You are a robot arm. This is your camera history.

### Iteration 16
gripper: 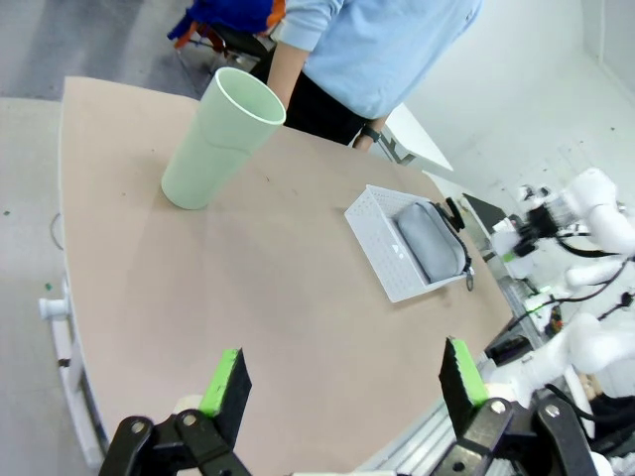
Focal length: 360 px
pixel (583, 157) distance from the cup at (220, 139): 144.3 in
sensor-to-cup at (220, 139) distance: 13.5 in
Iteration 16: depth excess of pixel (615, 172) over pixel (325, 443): 85.6 in

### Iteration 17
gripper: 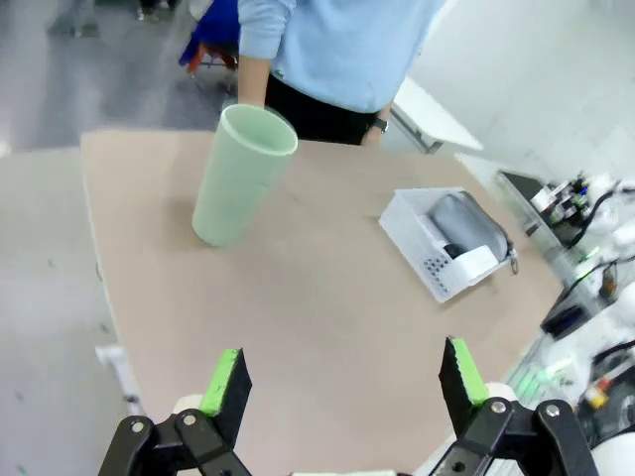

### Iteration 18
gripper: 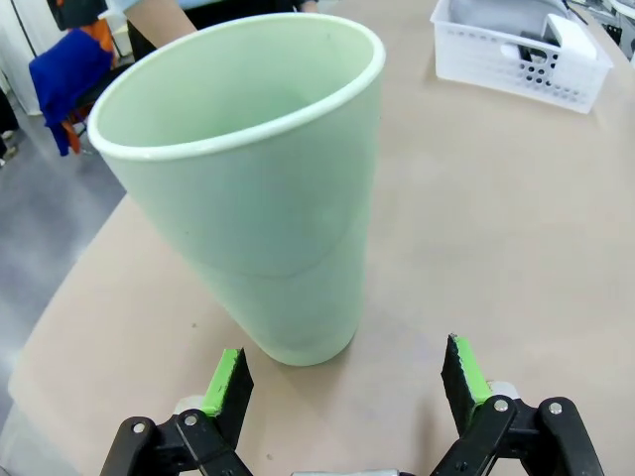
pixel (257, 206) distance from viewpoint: 3.0 in
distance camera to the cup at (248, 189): 2.8 in
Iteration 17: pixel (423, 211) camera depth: 29.9 in
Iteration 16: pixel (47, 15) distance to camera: 57.9 in

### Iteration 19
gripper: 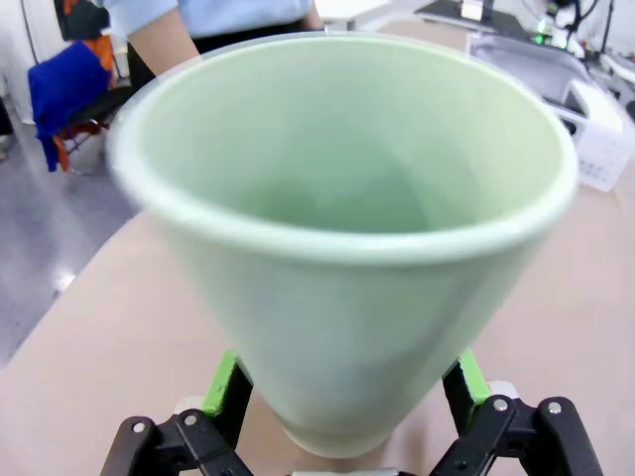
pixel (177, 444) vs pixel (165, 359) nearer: pixel (177, 444)
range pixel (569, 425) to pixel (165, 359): 8.1 in
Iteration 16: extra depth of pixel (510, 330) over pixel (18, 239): 35.3 in
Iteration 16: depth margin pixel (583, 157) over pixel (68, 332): 71.9 in
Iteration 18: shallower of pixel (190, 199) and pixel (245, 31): pixel (190, 199)
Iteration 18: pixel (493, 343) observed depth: 7.5 in
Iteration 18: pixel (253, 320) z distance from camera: 5.4 in
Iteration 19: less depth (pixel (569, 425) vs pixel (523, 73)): pixel (569, 425)
